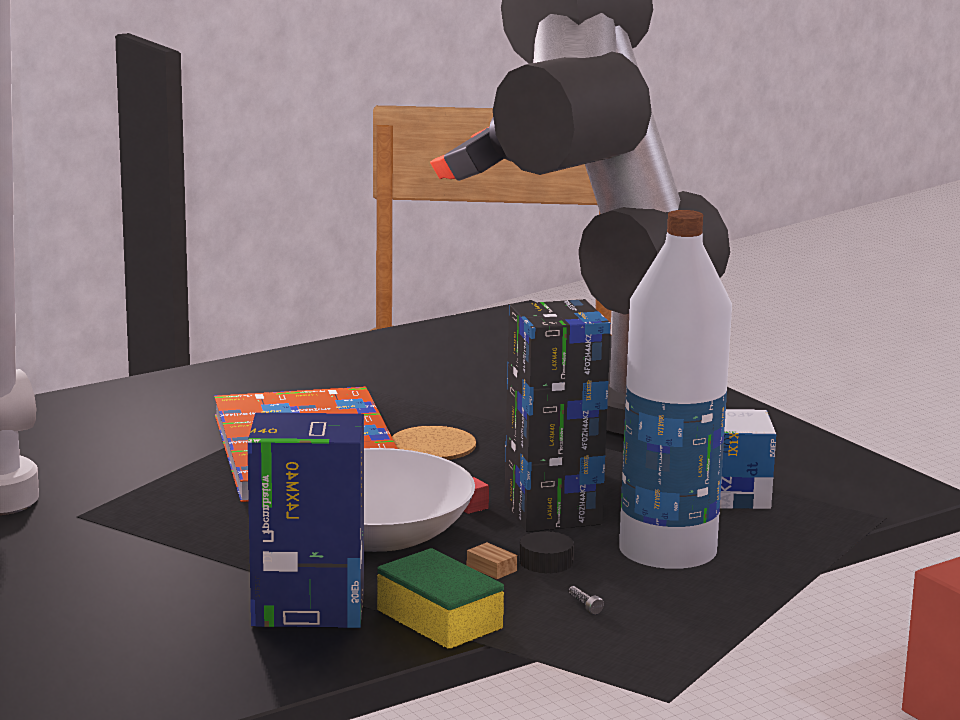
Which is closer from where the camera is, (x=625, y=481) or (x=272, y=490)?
(x=272, y=490)

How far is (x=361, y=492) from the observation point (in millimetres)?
1666

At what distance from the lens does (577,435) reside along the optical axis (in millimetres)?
1854

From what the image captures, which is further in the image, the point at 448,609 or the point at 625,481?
the point at 625,481

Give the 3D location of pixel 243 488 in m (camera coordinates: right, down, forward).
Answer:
(-0.223, 0.121, 1.924)

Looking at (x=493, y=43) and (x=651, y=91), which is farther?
(x=651, y=91)

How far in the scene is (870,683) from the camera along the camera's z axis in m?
3.332

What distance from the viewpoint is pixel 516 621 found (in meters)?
1.700

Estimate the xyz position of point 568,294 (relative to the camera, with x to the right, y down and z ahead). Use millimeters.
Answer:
(230, -170, 5315)

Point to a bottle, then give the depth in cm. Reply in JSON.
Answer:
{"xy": [675, 404], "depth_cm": 175.3}

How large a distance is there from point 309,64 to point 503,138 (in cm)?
268.3

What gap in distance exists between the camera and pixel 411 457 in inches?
75.78

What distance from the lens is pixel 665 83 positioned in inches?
215.29

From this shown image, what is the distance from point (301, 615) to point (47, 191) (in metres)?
2.720

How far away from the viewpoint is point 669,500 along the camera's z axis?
1.782m

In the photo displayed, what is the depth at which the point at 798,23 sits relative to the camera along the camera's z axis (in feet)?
19.003

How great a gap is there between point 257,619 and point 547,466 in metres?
0.323

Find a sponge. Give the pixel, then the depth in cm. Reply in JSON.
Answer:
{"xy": [440, 598], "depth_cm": 164.5}

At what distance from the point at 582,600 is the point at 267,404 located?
1.707 feet
